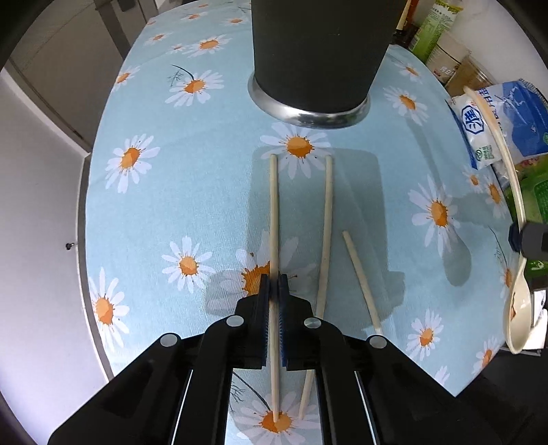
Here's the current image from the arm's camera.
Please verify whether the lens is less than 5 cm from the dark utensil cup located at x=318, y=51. no
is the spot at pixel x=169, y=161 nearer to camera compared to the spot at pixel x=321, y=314 no
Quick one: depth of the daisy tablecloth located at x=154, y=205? 14 cm
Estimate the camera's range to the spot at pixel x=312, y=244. 14 cm
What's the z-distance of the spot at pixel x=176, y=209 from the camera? 14 cm
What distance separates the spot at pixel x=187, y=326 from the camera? 12 cm
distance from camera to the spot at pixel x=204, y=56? 19 cm
